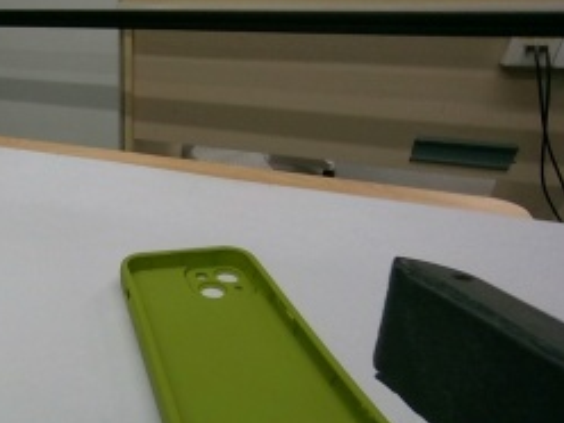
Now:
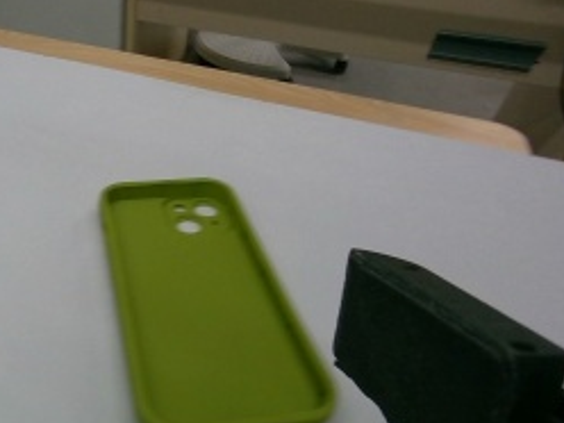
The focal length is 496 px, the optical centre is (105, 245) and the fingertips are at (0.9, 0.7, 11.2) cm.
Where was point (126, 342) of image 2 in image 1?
[160, 400]
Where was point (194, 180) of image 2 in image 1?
[214, 248]
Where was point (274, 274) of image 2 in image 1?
[308, 329]
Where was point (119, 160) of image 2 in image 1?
[135, 237]
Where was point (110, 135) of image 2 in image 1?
[125, 215]
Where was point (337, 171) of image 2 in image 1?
[353, 239]
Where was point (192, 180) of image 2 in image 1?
[212, 249]
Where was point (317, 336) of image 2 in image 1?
[363, 386]
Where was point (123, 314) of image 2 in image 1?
[155, 373]
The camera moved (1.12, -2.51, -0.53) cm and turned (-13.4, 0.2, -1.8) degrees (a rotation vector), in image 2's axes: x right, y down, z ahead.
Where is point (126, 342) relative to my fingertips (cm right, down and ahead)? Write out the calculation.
Match in image 1: (160, 400)
Lens distortion: small
Corrected for the turn = (160, 400) rotated by (13.4, -0.2, 1.8) degrees = (153, 281)
Parallax in y = 281 - 342 = -61 px
Pixels from centre = 281 - 245 = 36 px
Depth = (focal length · move down - pixels from centre · move ahead) / parallax = (496 · (-2.51) - 36 · (-0.53)) / (-61) = (-1244.96 - (-19.08)) / (-61) = -1225.88 / (-61) = 20.1 cm
Right of the camera = (x - centre x) · depth / focal length = (126 - 105) · 20.1 / 496 = 0.9 cm
Down from the camera = (y - centre y) · depth / focal length = (342 - 245) · 20.1 / 496 = 3.9 cm
Offset = (right, down, depth) - fingertips = (0.9, 3.9, 20.1) - (0.9, 0.7, 11.2) = (0.0, 3.2, 8.9) cm
Between the fingers? no
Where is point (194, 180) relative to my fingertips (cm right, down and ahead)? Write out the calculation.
Match in image 1: (214, 248)
Lens distortion: small
Corrected for the turn = (214, 248) rotated by (13.4, -0.2, 1.8) degrees = (217, 134)
Parallax in y = 134 - 180 = -46 px
Pixels from centre = 134 - 245 = -111 px
Depth = (focal length · move down - pixels from centre · move ahead) / parallax = (496 · (-2.51) - (-111) · (-0.53)) / (-46) = (-1244.96 - 58.83) / (-46) = -1303.79 / (-46) = 28.3 cm
Right of the camera = (x - centre x) · depth / focal length = (194 - 105) · 28.3 / 496 = 5.1 cm
Down from the camera = (y - centre y) · depth / focal length = (180 - 245) · 28.3 / 496 = -3.7 cm
Offset = (right, down, depth) - fingertips = (5.1, -3.7, 28.3) - (0.9, 0.7, 11.2) = (4.2, -4.4, 17.1) cm
Between the fingers? no
